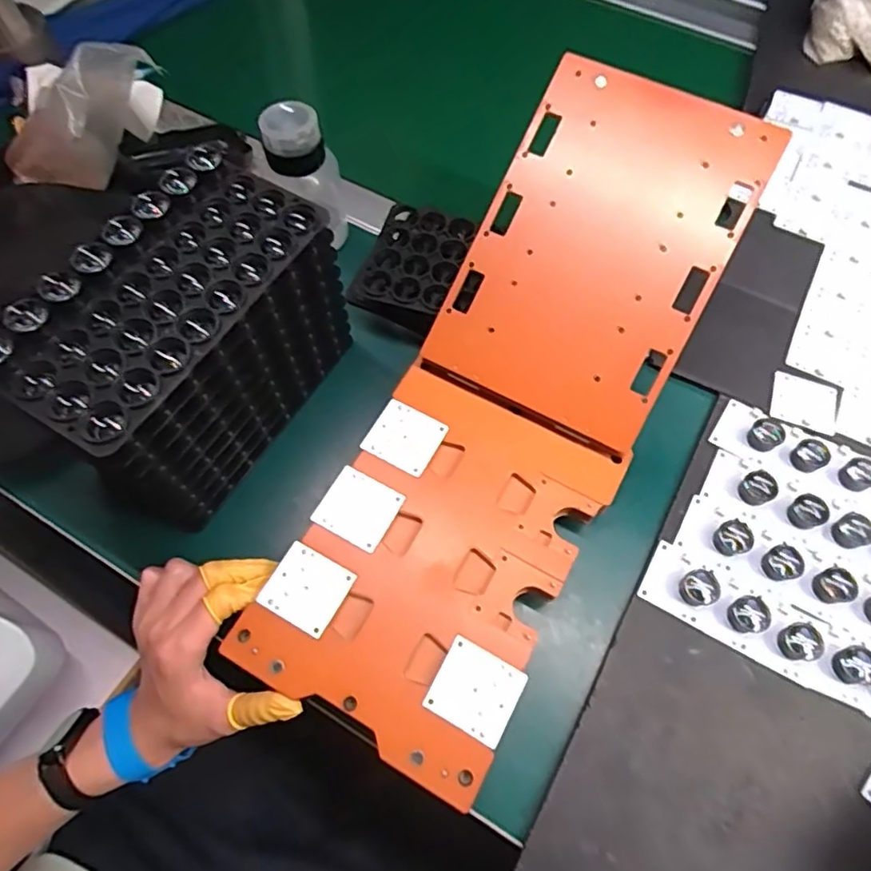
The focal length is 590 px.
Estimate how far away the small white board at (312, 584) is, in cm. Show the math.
Edges: (325, 557), (285, 621)
Physical span: about 4.7 cm
Apparent span = sqrt((325 - 285)^2 + (621 - 557)^2) = 75 px
Distance from the camera = focal length * physical span / apparent span = 590 * 4.7 / 75 = 37.0 cm
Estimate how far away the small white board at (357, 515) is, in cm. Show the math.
Edges: (327, 491), (389, 527)
Physical span: about 4.8 cm
Apparent span = sqrt((389 - 327)^2 + (527 - 491)^2) = 72 px
Distance from the camera = focal length * physical span / apparent span = 590 * 4.8 / 72 = 39.3 cm
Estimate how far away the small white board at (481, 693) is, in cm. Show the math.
Edges: (435, 674), (511, 717)
Physical span: about 5.1 cm
Apparent span = sqrt((511 - 435)^2 + (717 - 674)^2) = 87 px
Distance from the camera = focal length * physical span / apparent span = 590 * 5.1 / 87 = 34.6 cm
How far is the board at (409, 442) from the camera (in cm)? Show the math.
Edges: (374, 422), (435, 453)
Physical span: about 4.8 cm
Apparent span = sqrt((435 - 374)^2 + (453 - 422)^2) = 68 px
Distance from the camera = focal length * physical span / apparent span = 590 * 4.8 / 68 = 41.6 cm
